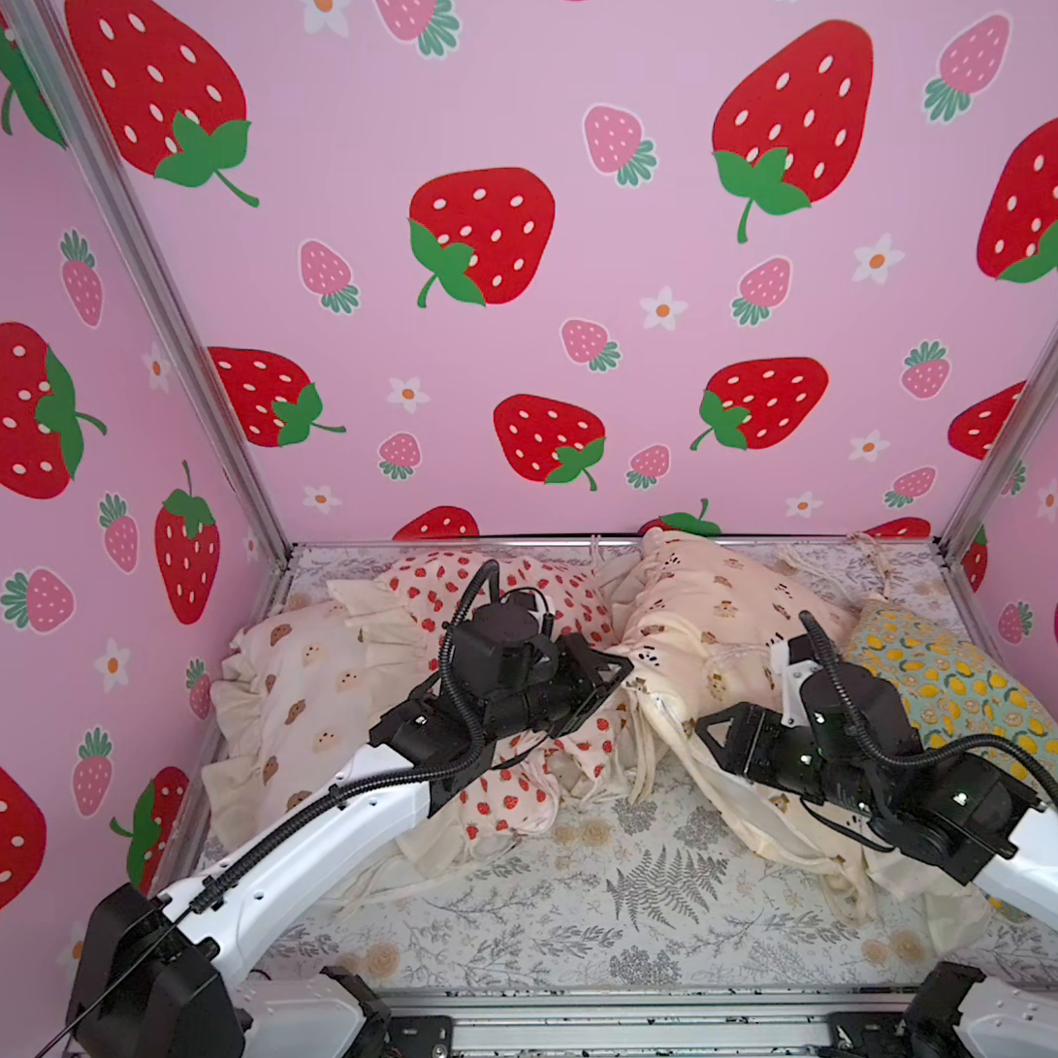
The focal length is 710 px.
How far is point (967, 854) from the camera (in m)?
0.492
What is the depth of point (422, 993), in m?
0.820
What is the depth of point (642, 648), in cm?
79.3
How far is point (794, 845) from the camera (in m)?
0.805
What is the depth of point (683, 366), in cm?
102.9
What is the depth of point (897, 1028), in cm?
76.0
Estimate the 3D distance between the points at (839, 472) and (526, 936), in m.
0.864
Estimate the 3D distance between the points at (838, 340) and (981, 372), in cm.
22.4
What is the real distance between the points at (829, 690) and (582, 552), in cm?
75.9
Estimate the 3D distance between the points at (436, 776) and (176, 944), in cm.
19.2
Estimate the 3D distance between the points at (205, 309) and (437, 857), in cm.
78.1
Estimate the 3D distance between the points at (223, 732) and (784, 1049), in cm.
83.0
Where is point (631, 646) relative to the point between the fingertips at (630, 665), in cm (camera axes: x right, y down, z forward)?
0.4, -1.9, 4.7
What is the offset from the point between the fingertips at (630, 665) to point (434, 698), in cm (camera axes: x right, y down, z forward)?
-17.8, 1.8, -14.5
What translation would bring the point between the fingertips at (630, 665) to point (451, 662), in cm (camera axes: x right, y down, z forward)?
-16.0, -1.4, -16.8
